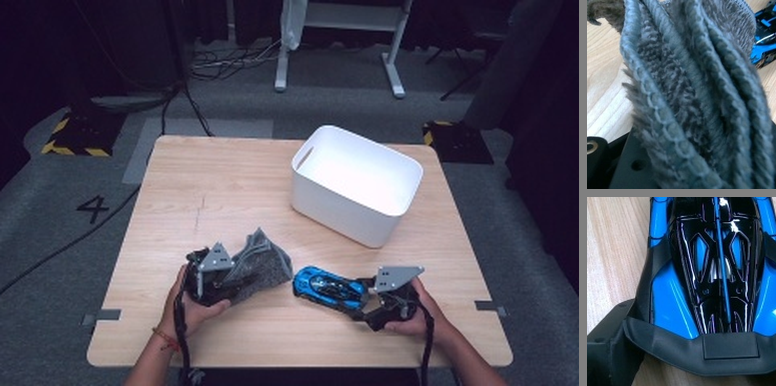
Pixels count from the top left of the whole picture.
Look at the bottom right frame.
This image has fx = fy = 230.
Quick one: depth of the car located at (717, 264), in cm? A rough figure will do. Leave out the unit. 8
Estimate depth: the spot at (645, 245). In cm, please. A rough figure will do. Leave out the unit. 14
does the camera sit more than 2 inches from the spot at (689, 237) yep
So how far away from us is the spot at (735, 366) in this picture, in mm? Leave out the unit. 63
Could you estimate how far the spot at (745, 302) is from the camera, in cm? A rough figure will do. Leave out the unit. 8
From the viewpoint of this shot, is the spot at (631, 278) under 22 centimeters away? yep
